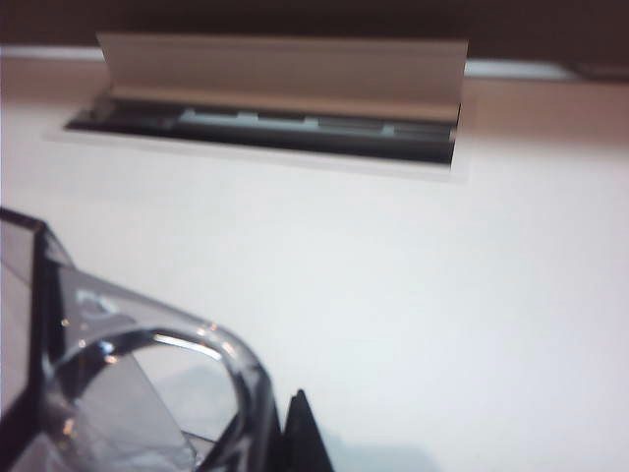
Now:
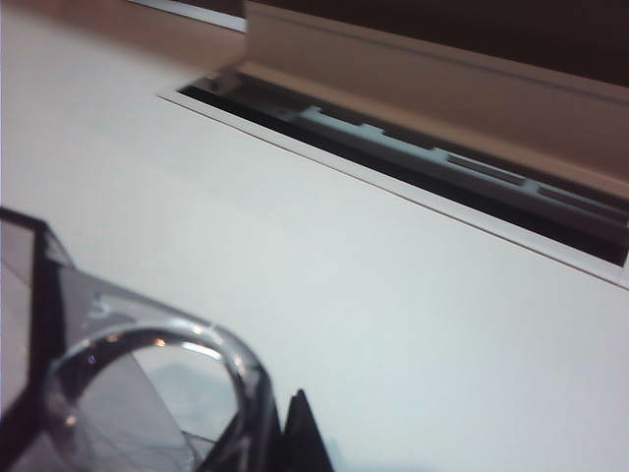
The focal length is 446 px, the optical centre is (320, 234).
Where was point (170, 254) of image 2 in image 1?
[114, 259]
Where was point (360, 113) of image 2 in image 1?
[232, 106]
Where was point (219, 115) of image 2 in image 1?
[111, 137]
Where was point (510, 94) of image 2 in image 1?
[348, 63]
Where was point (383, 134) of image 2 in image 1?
[258, 118]
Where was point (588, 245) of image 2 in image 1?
[429, 158]
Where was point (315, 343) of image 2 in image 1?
[257, 283]
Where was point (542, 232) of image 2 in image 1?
[396, 159]
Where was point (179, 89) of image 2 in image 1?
[64, 125]
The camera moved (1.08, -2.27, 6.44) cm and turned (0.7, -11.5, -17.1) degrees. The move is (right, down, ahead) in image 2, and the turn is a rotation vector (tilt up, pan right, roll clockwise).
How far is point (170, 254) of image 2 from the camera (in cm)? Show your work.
Same point in image 1: (114, 259)
Lens distortion: small
With the camera's turn undone = (114, 259) rotated by (-0.7, 11.5, 17.1) degrees = (214, 218)
Disparity in x = 214 − 170 = 44 px
Pixels from centre = 214 − 320 = -106 px
Depth = (focal length × move right − pixels from centre × move ahead) / disparity = (446 × 1.08 − (-106) × 6.44) / 44 = (481.68 − (-682.64)) / 44 = 1164.32 / 44 = 26.5 cm
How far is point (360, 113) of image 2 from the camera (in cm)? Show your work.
Same point in image 1: (232, 106)
Lens distortion: small
With the camera's turn undone = (232, 106) rotated by (-0.7, 11.5, 17.1) degrees = (361, 106)
Disparity in y = 106 − 113 = -7 px, too small to triangulate
Depth by eye ≈ 37.6 cm
